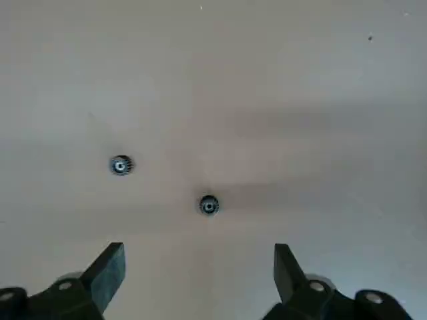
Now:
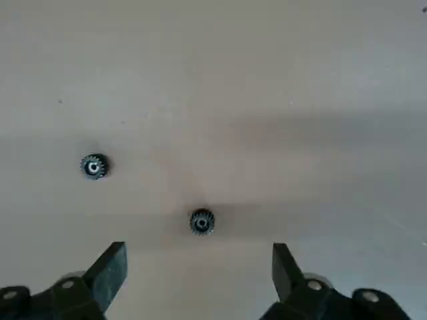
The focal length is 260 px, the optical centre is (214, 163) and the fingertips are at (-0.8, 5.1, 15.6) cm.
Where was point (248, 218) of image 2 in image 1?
[246, 199]
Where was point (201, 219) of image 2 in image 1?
[208, 204]
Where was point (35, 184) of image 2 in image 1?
[70, 182]
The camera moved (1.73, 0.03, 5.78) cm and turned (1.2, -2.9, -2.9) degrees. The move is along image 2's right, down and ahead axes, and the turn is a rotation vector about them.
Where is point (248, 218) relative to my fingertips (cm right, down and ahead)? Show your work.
In image 1: (246, 199)
Lens distortion: small, but there's too little parallax to triangulate reliably
Depth ~ 23.3 cm
Right of the camera = (x - centre x) * depth / focal length = (248 - 214) * 23.3 / 260 = 3.0 cm
Down from the camera = (y - centre y) * depth / focal length = (218 - 163) * 23.3 / 260 = 4.9 cm
Offset = (right, down, depth) - fingertips = (3.0, 4.9, 23.3) - (-0.8, 5.1, 15.6) = (3.8, -0.2, 7.7) cm
Between the fingers? no
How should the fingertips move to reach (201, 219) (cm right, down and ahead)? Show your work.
In image 1: (208, 204)
Lens distortion: small
Without the rotation = (208, 204) rotated by (-1.2, 2.9, 2.9) degrees = (219, 210)
Parallax in x = 219 - 201 = 18 px
Pixels from centre = 219 - 214 = 5 px
Depth = (focal length * move right - pixels from centre * move ahead) / parallax = (260 * 1.73 - 5 * 5.78) / 18 = (449.8 - 28.9) / 18 = 420.9 / 18 = 23.4 cm
Right of the camera = (x - centre x) * depth / focal length = (201 - 214) * 23.4 / 260 = -1.2 cm
Down from the camera = (y - centre y) * depth / focal length = (219 - 163) * 23.4 / 260 = 5.0 cm
Offset = (right, down, depth) - fingertips = (-1.2, 5.0, 23.4) - (-0.8, 5.1, 15.6) = (-0.4, -0.1, 7.8) cm
Between the fingers? no
